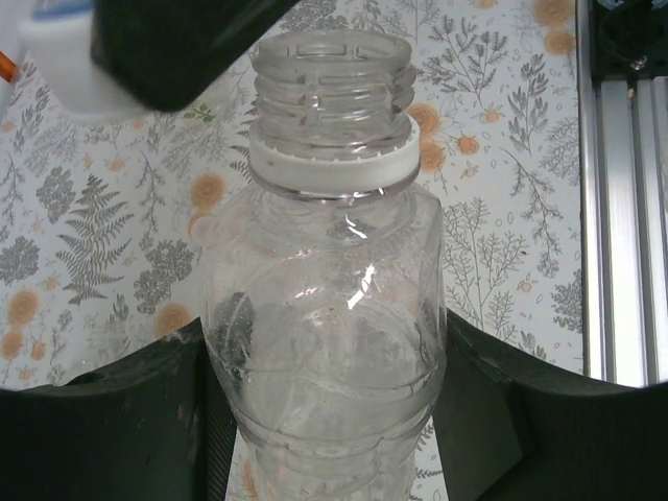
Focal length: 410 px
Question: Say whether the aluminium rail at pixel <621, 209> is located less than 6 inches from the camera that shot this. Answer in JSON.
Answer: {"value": false}

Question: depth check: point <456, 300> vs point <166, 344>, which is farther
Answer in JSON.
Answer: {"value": "point <456, 300>"}

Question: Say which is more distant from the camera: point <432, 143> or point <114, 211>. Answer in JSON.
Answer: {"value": "point <114, 211>"}

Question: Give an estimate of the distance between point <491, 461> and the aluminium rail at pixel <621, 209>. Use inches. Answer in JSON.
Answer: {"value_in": 14.2}

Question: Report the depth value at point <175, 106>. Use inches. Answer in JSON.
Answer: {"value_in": 2.5}

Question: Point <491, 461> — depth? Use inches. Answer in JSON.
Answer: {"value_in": 3.2}

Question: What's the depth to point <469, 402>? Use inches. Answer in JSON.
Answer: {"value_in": 3.7}

